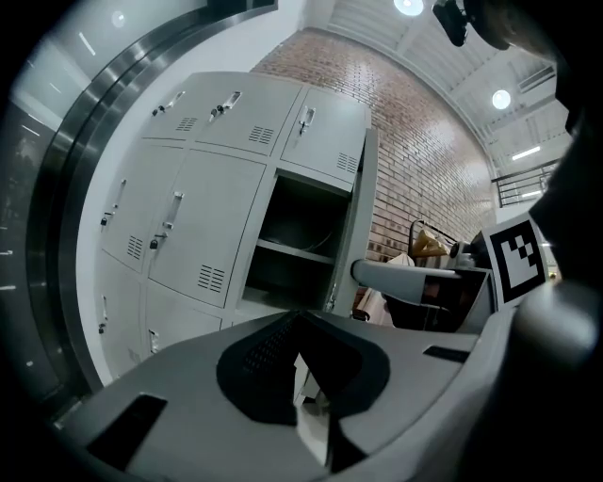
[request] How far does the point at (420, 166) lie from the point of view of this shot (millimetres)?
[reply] That's 1076 mm.
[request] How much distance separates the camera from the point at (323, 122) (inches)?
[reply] It's about 16.6 in away.
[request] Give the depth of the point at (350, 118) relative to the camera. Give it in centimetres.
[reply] 44.8 cm from the camera.
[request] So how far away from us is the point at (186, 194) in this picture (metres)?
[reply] Estimated at 0.331 m.
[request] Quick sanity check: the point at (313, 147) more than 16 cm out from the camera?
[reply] Yes
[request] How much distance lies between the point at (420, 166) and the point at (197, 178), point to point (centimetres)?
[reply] Approximately 176.5 cm.
